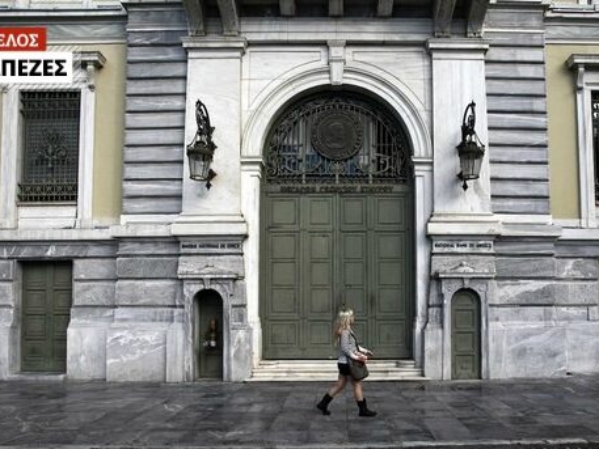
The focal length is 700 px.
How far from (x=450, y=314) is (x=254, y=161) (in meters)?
5.06

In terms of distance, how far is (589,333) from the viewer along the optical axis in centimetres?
1425

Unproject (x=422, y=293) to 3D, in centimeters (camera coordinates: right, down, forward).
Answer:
(251, 142, 1413)

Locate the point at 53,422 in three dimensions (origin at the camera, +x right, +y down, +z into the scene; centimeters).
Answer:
(-358, 288, 1043)

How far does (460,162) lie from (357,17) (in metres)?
3.82

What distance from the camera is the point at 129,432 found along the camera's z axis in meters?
9.60

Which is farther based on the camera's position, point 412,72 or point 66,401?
point 412,72

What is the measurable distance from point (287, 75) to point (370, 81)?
1.75 metres

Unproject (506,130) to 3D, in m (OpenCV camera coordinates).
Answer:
(4.37, -1.99, 14.52)

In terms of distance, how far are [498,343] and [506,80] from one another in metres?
5.53

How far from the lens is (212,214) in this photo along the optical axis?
47.0 feet

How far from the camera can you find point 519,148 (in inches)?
570

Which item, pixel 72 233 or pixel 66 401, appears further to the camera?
pixel 72 233

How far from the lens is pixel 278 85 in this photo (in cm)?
1474

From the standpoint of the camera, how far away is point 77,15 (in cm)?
1531

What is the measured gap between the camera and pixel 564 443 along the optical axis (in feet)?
27.9

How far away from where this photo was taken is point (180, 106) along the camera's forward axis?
14.9 metres

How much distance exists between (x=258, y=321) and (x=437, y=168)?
15.9 ft

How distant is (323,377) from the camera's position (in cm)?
1383

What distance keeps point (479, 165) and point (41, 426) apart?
357 inches

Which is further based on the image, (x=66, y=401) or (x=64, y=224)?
(x=64, y=224)
